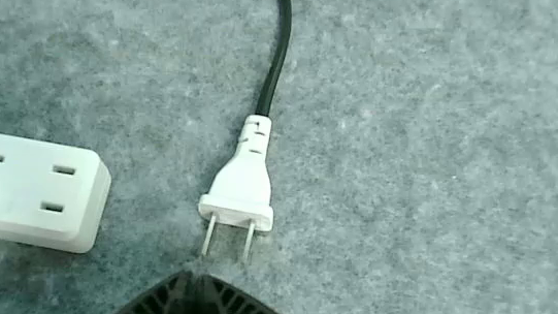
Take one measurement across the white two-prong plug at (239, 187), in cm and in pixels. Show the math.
Actual size ≈ 1.9 cm
Edges: (209, 189), (270, 187)
Apparent size = √((270 - 209)² + (189 - 187)²) = 61 px
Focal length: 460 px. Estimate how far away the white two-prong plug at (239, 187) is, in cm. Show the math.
Distance = focal length · actual size / apparent size = 460 · 1.9 / 61 = 14.3 cm
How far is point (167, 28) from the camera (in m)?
0.178
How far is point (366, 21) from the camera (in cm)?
18.3
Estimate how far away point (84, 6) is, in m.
0.180
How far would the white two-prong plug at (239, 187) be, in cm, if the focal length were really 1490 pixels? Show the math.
Distance = focal length · actual size / apparent size = 1490 · 1.9 / 61 = 46.4 cm
